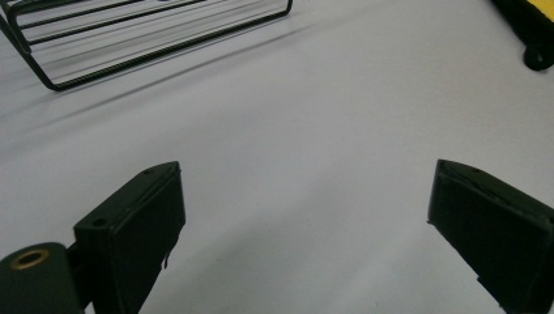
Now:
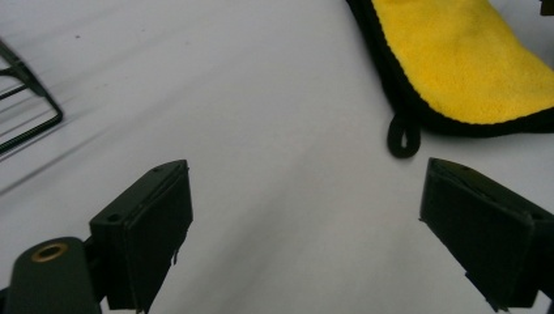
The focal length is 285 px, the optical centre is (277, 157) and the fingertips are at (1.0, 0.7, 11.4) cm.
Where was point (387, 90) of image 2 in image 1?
[518, 33]
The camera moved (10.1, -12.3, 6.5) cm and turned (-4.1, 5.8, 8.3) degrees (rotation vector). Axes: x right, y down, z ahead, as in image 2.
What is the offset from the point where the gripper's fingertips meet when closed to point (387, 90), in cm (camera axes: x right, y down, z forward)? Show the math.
Same point in image 1: (518, 33)
Lens distortion: small
Without the rotation = (518, 33) rotated by (4.1, -5.8, -8.3) degrees = (460, -13)
Shift in y = -13 - 90 = -103 px
Pixels from centre = -13 - 157 = -170 px
Depth = (focal length * move down - pixels from centre * move ahead) / shift = (285 * (-12.3) - (-170) * 6.5) / (-103) = (-3505.5 - (-1105)) / (-103) = -2400.5 / (-103) = 23.3 cm
Right of the camera = (x - centre x) * depth / focal length = (387 - 277) * 23.3 / 285 = 9.0 cm
Down from the camera = (y - centre y) * depth / focal length = (90 - 157) * 23.3 / 285 = -5.5 cm
Offset = (right, down, depth) - fingertips = (9.0, -5.5, 23.3) - (1.0, 0.7, 11.4) = (8.0, -6.2, 11.9) cm
Would the fingertips close on that exact spot? no
